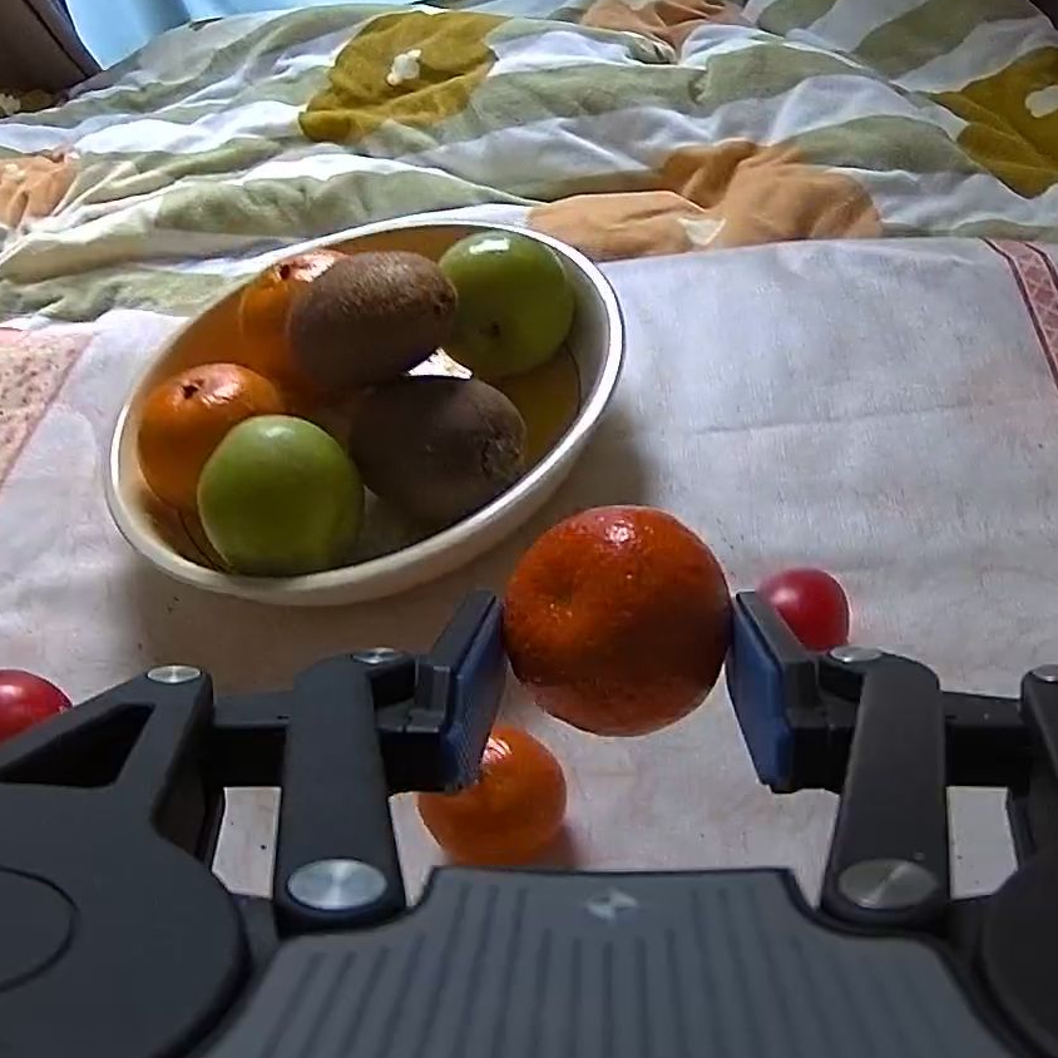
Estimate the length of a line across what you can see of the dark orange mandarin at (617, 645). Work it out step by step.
True span ~ 3.5 cm
Edge pixels: (617, 507), (617, 735)
Span in the image = 735 - 507 = 228 px
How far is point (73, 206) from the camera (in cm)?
100.4
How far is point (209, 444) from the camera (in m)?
0.300
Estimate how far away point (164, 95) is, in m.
1.225
